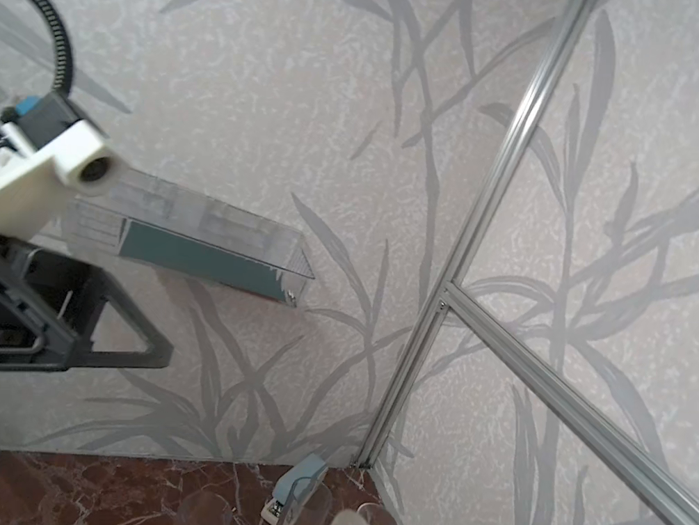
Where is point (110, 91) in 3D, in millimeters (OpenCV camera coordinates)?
(-299, -199, 625)

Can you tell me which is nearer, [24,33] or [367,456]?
[24,33]

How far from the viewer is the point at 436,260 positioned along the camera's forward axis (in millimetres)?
884

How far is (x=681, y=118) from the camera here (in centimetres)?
59.4

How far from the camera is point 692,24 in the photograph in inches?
24.05

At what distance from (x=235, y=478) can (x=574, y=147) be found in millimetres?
749

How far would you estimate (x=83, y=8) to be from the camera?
23.16 inches

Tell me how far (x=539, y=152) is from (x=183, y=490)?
0.771 metres

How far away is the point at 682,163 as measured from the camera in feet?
1.896

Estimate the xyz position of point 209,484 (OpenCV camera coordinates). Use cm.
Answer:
(-22.6, 33.9, 75.2)

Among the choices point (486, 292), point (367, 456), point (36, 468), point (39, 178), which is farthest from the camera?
point (367, 456)

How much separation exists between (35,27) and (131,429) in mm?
568

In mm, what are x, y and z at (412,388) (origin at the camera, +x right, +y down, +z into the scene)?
(130, 242, 933)

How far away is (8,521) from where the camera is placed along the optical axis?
585 mm

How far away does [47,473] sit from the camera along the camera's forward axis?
662 mm

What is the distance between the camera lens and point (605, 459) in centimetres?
56.7

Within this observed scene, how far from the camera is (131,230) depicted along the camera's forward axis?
0.659m

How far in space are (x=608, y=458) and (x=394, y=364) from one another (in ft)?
1.469

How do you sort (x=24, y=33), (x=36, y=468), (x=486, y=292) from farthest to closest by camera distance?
1. (x=486, y=292)
2. (x=36, y=468)
3. (x=24, y=33)

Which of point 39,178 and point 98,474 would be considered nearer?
point 39,178

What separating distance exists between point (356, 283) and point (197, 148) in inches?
13.18

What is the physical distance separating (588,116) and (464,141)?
0.637ft

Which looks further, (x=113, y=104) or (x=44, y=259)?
(x=113, y=104)
